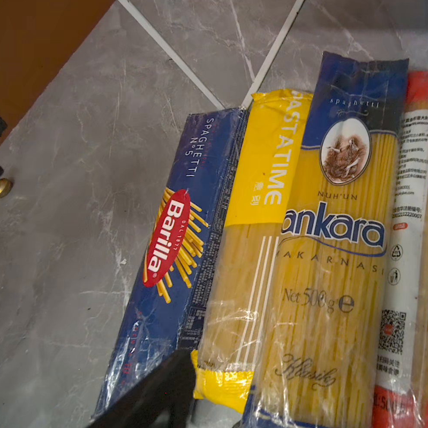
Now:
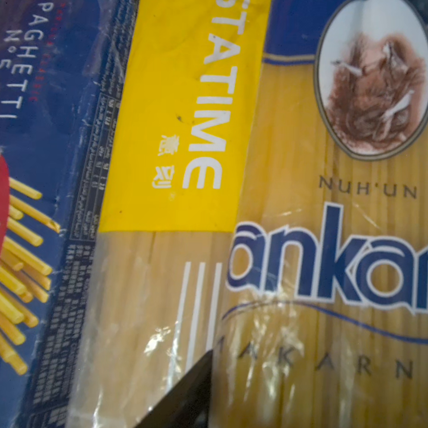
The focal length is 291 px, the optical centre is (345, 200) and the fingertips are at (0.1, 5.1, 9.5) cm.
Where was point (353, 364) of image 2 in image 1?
[325, 259]
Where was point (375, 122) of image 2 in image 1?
[343, 170]
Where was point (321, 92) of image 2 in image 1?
[321, 159]
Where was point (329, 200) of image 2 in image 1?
[321, 200]
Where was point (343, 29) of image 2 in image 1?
[333, 134]
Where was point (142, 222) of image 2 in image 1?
[244, 220]
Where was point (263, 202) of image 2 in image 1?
[296, 202]
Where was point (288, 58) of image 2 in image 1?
[310, 147]
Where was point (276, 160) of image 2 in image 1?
[302, 186]
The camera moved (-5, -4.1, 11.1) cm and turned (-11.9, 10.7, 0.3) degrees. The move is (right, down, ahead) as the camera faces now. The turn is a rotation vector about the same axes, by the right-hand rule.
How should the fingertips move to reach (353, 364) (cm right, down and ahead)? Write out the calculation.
Match in image 1: (325, 259)
Lens distortion: small
Corrected for the turn = (325, 259) rotated by (11.9, -10.7, -0.3) degrees = (270, 199)
Shift in y = 199 − 364 = -165 px
Pixels from centre = 199 − 200 = -1 px
Depth = (focal length × move down − pixels from centre × move ahead) / shift = (291 × (-4.1) − (-1) × 11.1) / (-165) = (-1193.1 − (-11.1)) / (-165) = -1182 / (-165) = 7.2 cm
Right of the camera ≈ 0.2 cm
Down from the camera ≈ 3.8 cm
Offset = (right, down, depth) − fingertips = (0.2, 3.8, 7.2) − (0.1, 5.1, 9.5) = (0.1, -1.3, -2.3) cm
If I closed now, would that point be between the fingertips? no
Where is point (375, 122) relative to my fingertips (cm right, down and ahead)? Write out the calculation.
Match in image 1: (343, 170)
Lens distortion: small
Corrected for the turn = (343, 170) rotated by (11.9, -10.7, -0.3) degrees = (286, 105)
Shift in x = 286 − 375 = -89 px
Pixels from centre = 286 − 345 = -59 px
Depth = (focal length × move right − pixels from centre × move ahead) / shift = (291 × (-5) − (-59) × 11.1) / (-89) = (-1455 − (-654.9)) / (-89) = -800.1 / (-89) = 9.0 cm
Right of the camera = (x − centre x) × depth / focal length = (375 − 345) × 9.0 / 291 = 0.9 cm
Down from the camera = (y − centre y) × depth / focal length = (122 − 200) × 9.0 / 291 = -2.4 cm
Offset = (right, down, depth) − fingertips = (0.9, -2.4, 9.0) − (0.1, 5.1, 9.5) = (0.8, -7.5, -0.5) cm
If I closed now, would that point be between the fingertips? no
